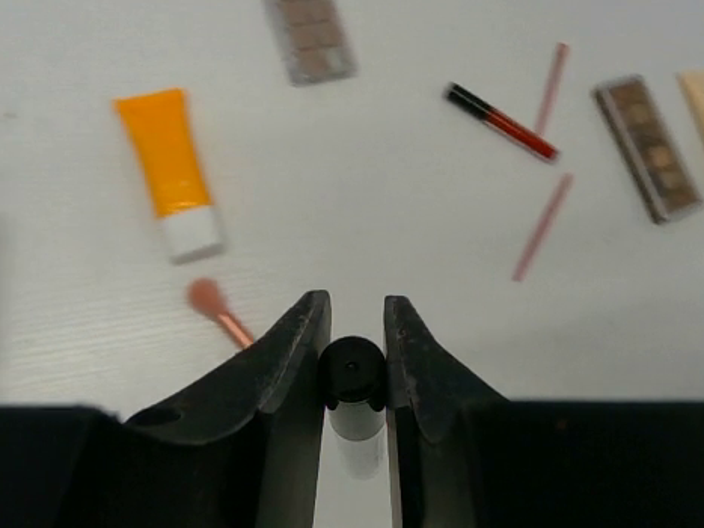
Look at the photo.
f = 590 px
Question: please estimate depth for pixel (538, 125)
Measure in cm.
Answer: 46.9 centimeters

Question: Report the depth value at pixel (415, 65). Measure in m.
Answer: 0.457 meters

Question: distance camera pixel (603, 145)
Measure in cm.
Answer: 47.9 centimeters

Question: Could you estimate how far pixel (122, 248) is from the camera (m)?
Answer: 0.378 meters

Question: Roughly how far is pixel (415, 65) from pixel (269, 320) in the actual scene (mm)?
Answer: 229 millimeters

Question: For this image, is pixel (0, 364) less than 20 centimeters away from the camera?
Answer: nope

